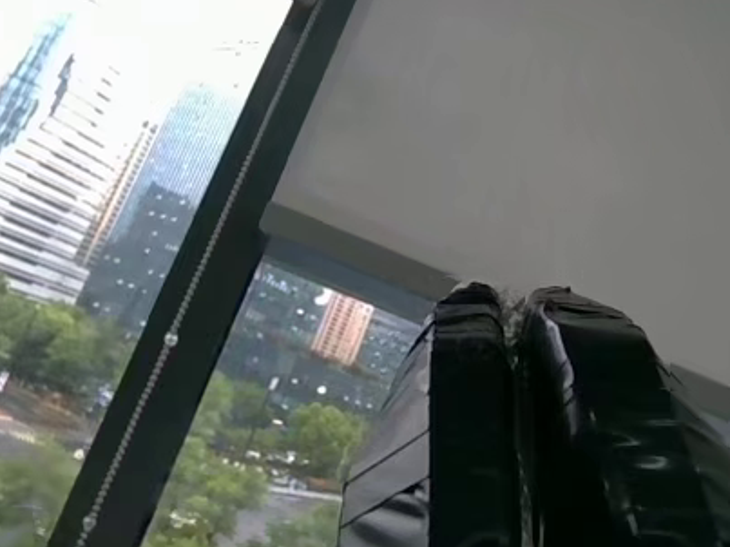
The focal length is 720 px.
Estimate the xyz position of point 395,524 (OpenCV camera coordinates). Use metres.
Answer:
(0.003, 0.021, 0.060)

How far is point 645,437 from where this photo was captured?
0.197ft

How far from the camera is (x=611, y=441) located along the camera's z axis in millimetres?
60

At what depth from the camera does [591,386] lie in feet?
0.211

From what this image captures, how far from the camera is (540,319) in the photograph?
0.078 m

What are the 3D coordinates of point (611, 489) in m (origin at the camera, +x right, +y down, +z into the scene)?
(0.020, 0.018, 0.058)

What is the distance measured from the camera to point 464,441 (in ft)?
0.206

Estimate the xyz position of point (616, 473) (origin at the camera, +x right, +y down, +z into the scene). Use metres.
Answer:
(0.021, 0.017, 0.058)

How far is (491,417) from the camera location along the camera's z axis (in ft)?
0.214

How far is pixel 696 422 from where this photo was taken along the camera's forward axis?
0.064 metres

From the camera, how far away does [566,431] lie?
0.065m

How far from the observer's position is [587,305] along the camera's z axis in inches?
3.17
